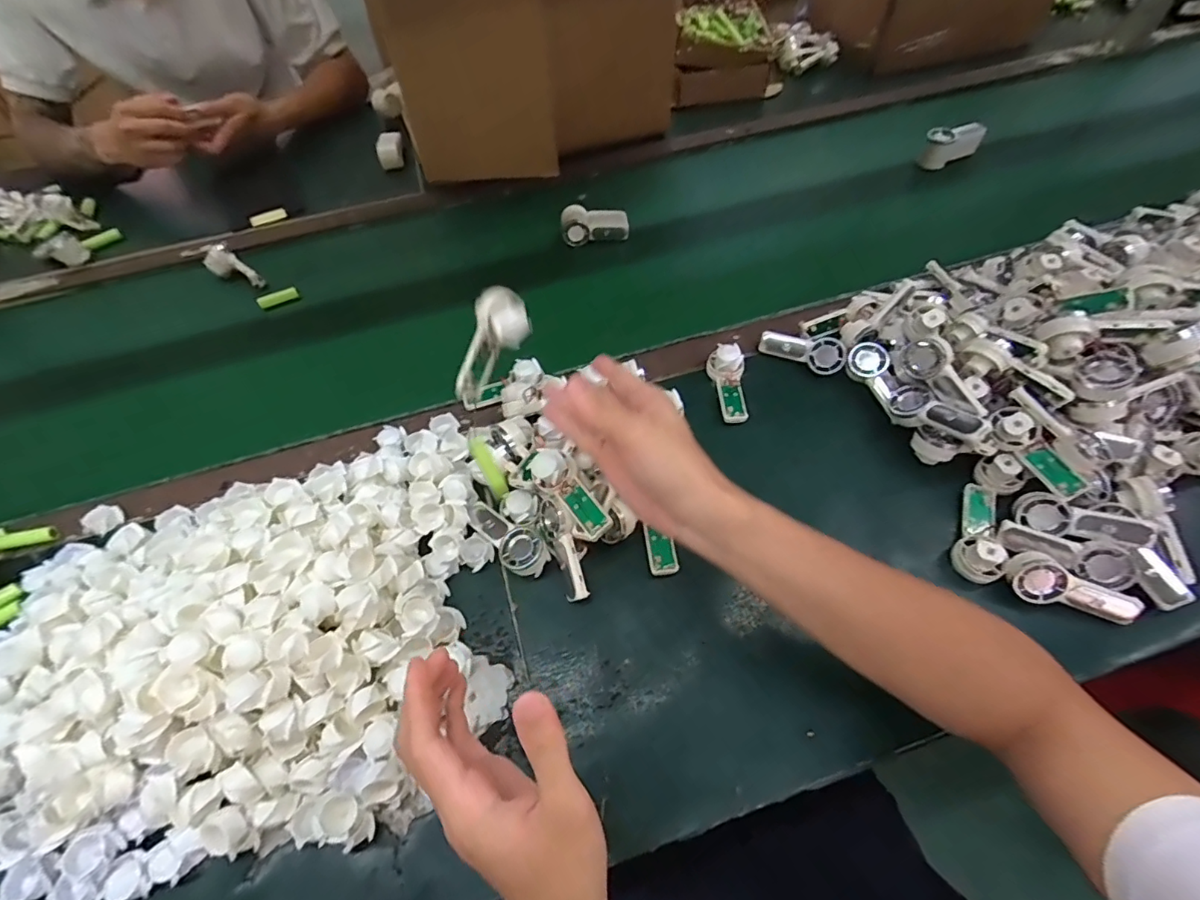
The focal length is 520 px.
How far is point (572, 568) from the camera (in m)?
0.453
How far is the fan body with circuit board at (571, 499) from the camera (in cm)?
44.8
